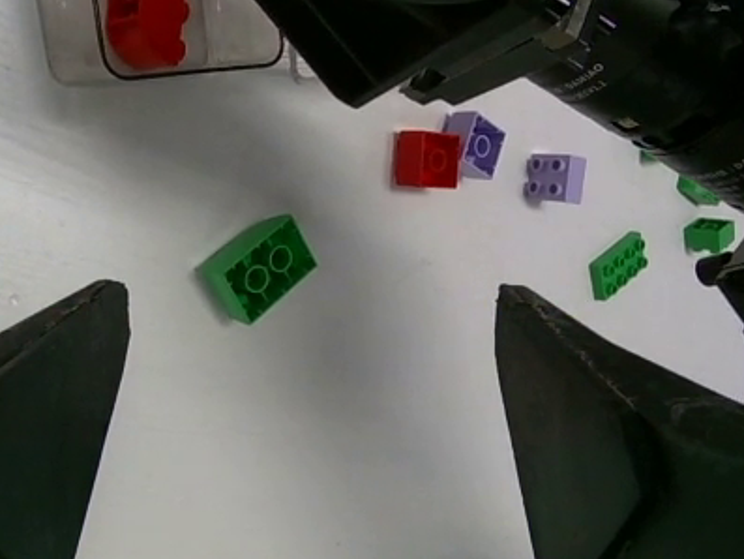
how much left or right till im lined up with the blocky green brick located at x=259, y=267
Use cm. left by 3.1 cm
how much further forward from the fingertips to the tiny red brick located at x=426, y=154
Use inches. 8.4 in
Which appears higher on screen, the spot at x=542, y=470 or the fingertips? the fingertips
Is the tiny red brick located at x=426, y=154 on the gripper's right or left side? right
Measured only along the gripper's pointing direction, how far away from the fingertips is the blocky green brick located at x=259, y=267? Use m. 0.122 m
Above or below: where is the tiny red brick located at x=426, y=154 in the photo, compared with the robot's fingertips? above
